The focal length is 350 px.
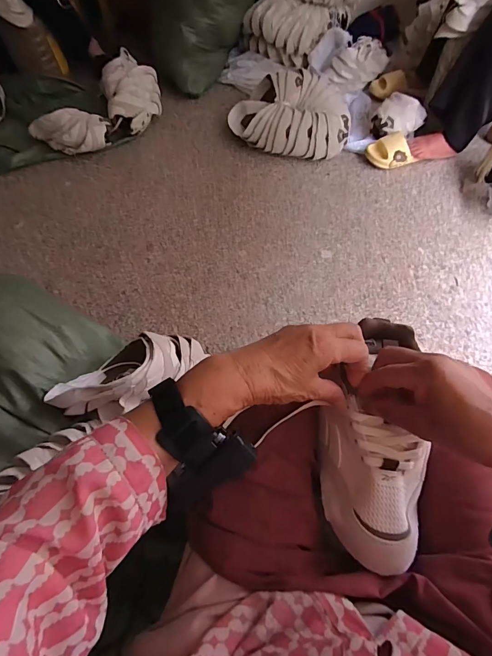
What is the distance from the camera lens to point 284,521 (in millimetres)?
339

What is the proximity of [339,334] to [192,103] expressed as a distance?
1.53 metres

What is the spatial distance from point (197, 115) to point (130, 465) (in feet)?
5.06

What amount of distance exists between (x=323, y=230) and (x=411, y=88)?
835mm

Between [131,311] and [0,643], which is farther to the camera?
[131,311]

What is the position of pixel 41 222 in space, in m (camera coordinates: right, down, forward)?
(-0.653, -0.337, 1.130)

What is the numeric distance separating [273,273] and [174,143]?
72.5 cm

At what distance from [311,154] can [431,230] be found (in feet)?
1.58

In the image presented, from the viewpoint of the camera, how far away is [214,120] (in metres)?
1.41

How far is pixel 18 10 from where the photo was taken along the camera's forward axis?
1.25 metres

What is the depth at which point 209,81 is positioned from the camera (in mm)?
1483

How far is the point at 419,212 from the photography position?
3.774 feet

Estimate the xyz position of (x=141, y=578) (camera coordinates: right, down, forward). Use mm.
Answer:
(-211, 504, 709)

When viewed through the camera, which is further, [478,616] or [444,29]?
[444,29]

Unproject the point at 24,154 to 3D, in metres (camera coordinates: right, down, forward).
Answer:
(-0.795, -0.624, 1.271)

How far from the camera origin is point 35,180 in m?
1.24

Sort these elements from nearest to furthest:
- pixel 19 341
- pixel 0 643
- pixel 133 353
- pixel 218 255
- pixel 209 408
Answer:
pixel 0 643, pixel 209 408, pixel 19 341, pixel 133 353, pixel 218 255

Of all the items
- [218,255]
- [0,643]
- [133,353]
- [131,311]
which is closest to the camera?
[0,643]

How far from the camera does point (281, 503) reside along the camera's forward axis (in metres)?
0.34

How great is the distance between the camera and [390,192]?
3.936ft

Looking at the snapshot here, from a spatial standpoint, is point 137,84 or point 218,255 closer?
point 218,255

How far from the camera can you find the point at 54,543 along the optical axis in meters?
0.22

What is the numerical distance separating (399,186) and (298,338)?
3.743 feet
